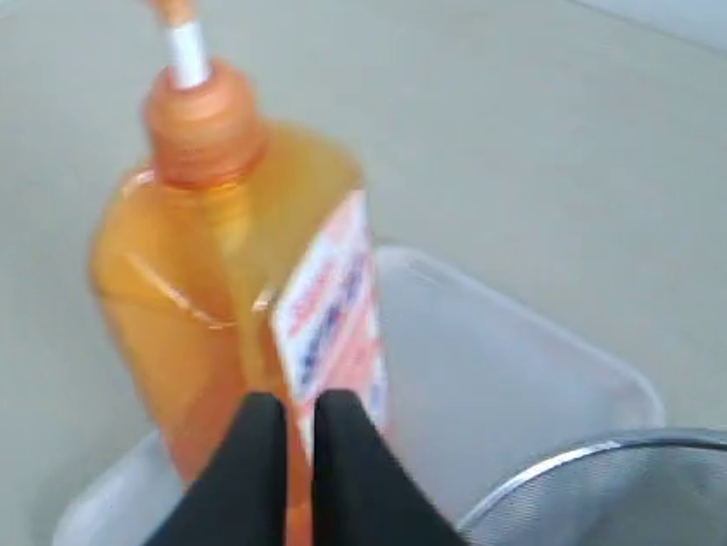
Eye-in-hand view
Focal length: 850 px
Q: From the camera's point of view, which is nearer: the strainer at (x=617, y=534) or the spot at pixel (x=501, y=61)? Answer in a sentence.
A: For the strainer at (x=617, y=534) versus the spot at pixel (x=501, y=61), closer to the camera is the strainer at (x=617, y=534).
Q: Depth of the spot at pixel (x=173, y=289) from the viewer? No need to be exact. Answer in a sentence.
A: The camera depth at the spot at pixel (x=173, y=289) is 268 mm.
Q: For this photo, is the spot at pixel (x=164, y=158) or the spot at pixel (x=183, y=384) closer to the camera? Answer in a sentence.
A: Of the spot at pixel (x=164, y=158) and the spot at pixel (x=183, y=384), the shallower in depth is the spot at pixel (x=164, y=158).
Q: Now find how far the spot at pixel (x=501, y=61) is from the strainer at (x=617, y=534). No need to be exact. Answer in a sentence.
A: Measured point to point, the strainer at (x=617, y=534) and the spot at pixel (x=501, y=61) are 400 mm apart.
